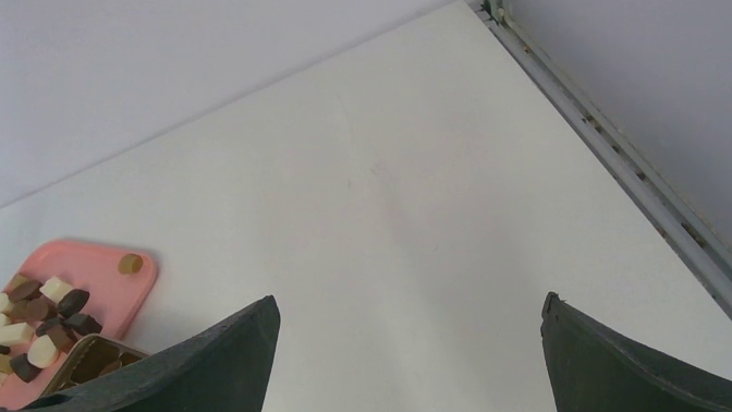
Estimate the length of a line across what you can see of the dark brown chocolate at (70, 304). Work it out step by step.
Real span ≈ 3.6 cm
Endpoints: (61, 314), (85, 290)
Span in the image = √((85 - 61)² + (314 - 290)²) = 34 px
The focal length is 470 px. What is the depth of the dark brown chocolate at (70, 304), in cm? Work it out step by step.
Distance = focal length × real span / span in the image = 470 × 3.6 / 34 = 49.8 cm
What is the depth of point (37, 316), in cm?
53.6
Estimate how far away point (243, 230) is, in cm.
54.3
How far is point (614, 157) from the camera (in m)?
0.50
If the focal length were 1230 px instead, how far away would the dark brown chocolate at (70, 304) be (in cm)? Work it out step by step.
Distance = focal length × real span / span in the image = 1230 × 3.6 / 34 = 130.2 cm
